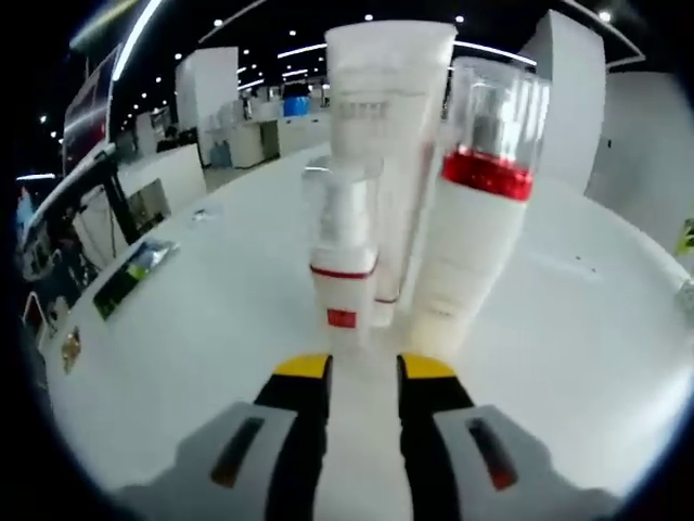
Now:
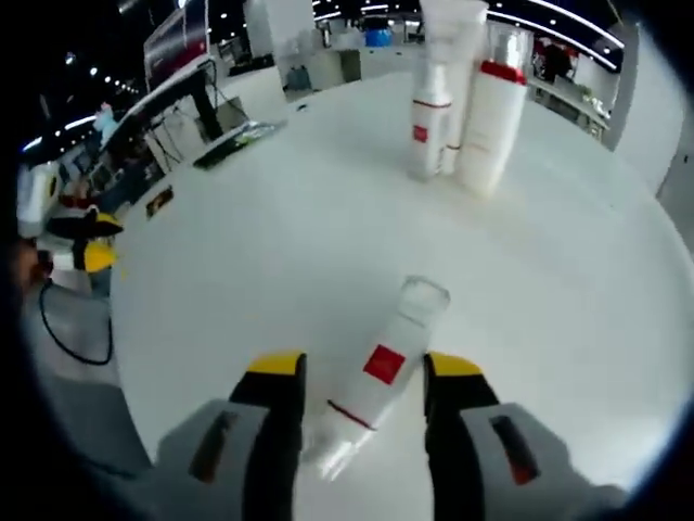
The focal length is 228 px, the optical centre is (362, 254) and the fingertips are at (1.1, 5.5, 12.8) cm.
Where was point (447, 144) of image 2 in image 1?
[379, 299]
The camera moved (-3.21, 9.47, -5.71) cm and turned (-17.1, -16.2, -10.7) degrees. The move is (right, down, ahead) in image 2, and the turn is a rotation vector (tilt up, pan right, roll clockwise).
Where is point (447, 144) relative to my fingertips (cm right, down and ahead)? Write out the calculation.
Match in image 1: (379, 299)
Lens distortion: too large to triangulate
Depth ≈ 19.3 cm
Right of the camera ≈ 8.3 cm
Down from the camera ≈ -10.6 cm
Offset = (right, down, depth) - fingertips = (8.3, -10.6, 19.3) - (1.1, 5.5, 12.8) = (7.2, -16.1, 6.5) cm
Between the fingers? no
